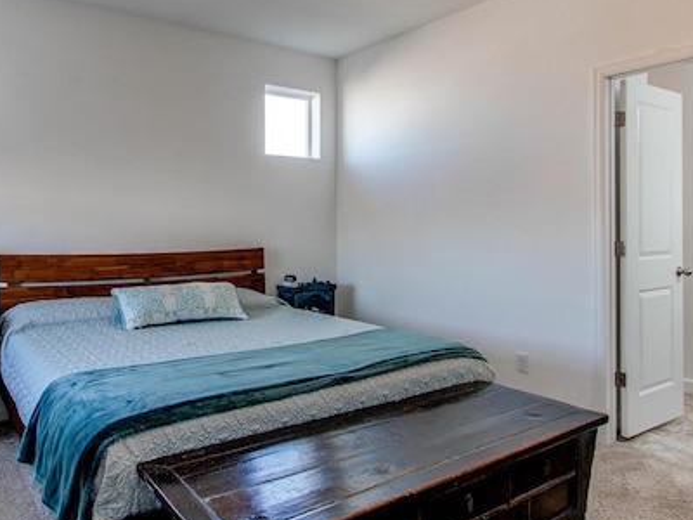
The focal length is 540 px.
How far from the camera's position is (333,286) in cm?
437

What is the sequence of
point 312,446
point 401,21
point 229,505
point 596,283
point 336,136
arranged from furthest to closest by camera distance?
point 336,136 > point 401,21 > point 596,283 > point 312,446 > point 229,505

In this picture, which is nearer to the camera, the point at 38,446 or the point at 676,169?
the point at 38,446

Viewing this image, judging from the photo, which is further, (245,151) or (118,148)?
(245,151)

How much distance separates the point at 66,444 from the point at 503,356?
279cm

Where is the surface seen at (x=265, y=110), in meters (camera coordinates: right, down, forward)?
(-0.66, -1.23, 4.28)

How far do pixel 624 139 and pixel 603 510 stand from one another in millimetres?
1921

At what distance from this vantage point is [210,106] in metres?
3.90

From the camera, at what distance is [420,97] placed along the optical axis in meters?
4.01

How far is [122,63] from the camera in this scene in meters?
3.42

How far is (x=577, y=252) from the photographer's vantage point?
10.9 ft

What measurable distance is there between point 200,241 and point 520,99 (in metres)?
2.35

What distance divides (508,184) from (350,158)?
146 cm

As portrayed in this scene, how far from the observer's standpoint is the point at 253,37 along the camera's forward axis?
4.00 m

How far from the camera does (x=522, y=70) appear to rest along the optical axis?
345 cm

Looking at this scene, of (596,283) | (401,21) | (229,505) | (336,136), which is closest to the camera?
(229,505)

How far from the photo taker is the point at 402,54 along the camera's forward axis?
4104mm

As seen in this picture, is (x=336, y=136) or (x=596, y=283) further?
(x=336, y=136)

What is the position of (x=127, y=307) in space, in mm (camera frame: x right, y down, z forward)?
(-1236, 269, 2920)

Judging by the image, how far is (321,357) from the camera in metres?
2.32

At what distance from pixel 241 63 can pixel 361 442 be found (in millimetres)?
3197

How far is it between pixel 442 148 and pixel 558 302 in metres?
1.27

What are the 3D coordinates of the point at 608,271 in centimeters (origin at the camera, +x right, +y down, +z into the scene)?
(140, 5, 322)
